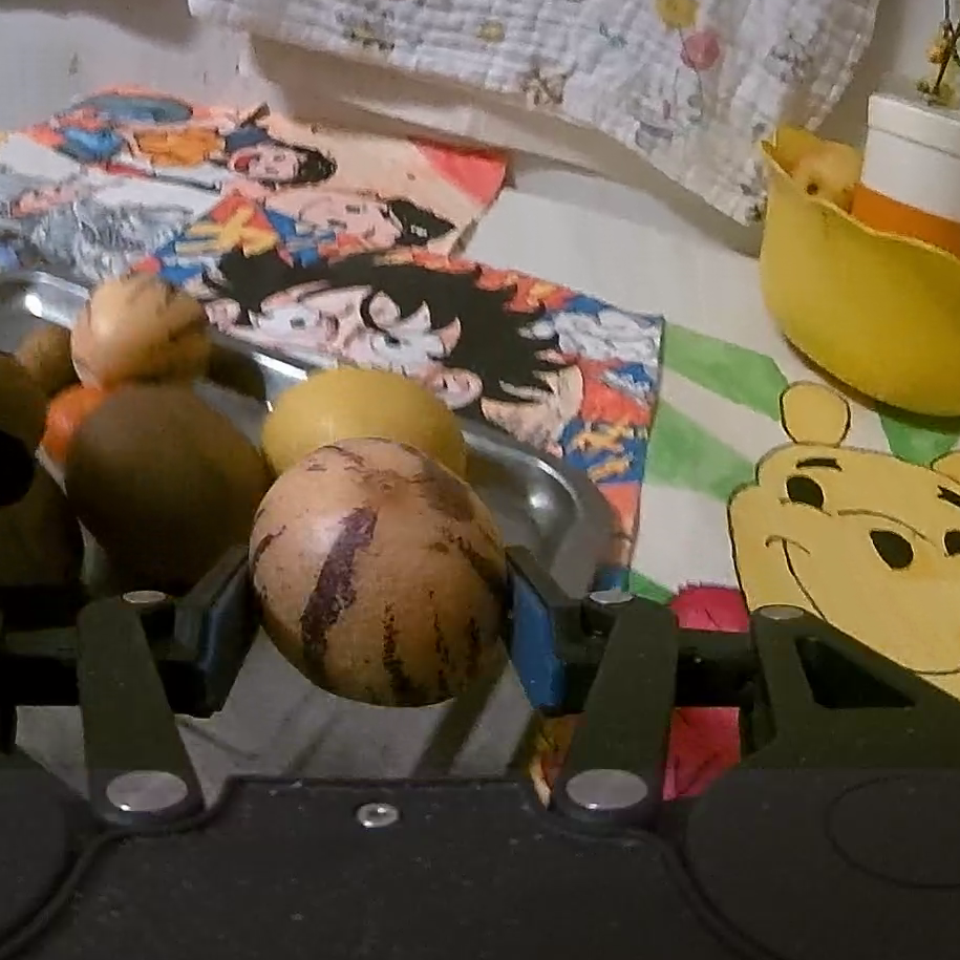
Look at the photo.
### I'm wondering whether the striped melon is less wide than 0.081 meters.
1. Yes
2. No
1.

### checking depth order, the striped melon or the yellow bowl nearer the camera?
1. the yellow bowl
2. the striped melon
2.

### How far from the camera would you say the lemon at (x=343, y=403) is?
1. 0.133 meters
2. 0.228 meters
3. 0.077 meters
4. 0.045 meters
2.

